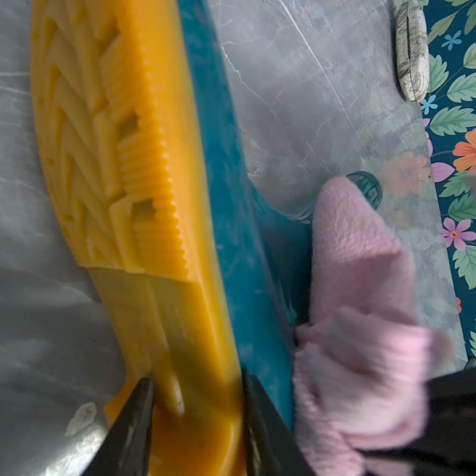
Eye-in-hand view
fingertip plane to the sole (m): 0.007
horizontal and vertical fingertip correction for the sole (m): left 0.021 and up 0.089
